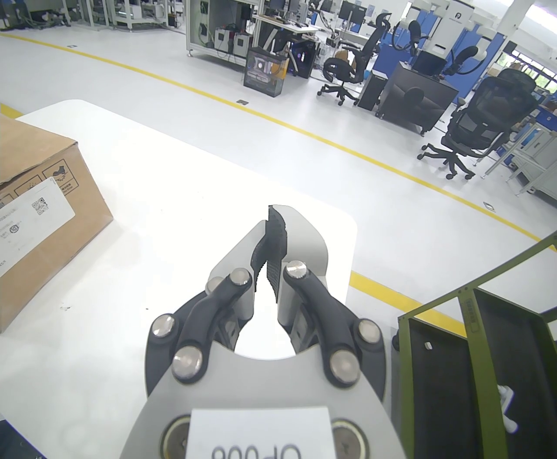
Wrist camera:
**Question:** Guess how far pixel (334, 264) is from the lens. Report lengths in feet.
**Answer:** 1.4

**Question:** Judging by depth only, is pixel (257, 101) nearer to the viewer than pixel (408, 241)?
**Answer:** no

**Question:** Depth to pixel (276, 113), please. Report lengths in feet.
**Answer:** 7.7

